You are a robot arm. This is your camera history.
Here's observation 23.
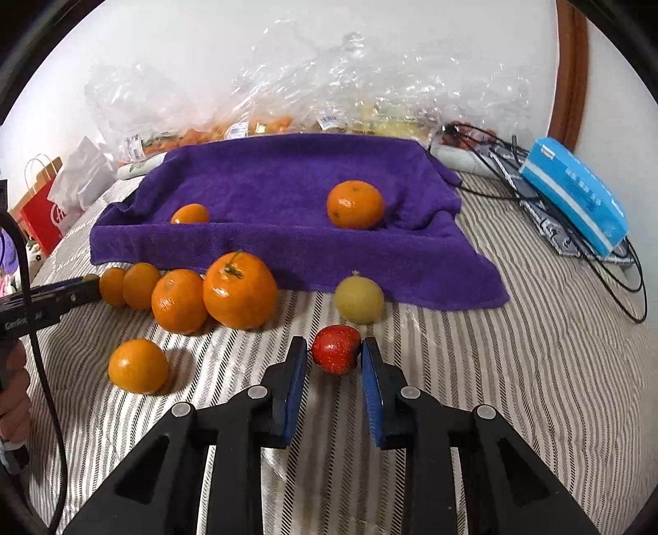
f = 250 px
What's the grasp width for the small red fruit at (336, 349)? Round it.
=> around 2 cm
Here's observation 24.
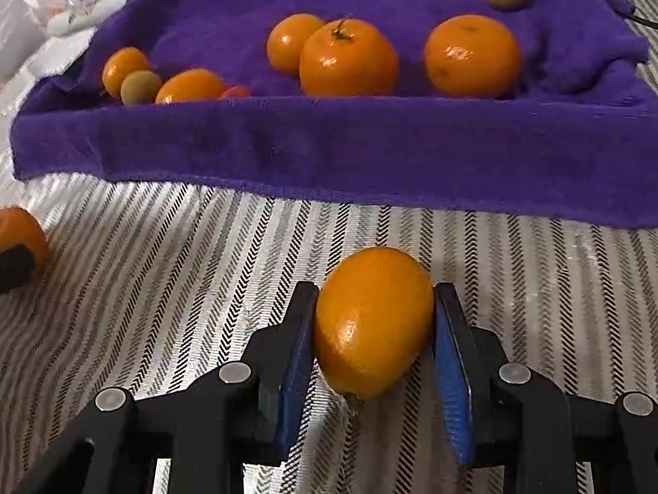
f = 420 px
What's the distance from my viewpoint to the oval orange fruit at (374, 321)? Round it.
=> around 10 cm
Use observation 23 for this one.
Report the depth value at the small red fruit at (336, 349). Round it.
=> around 11 cm
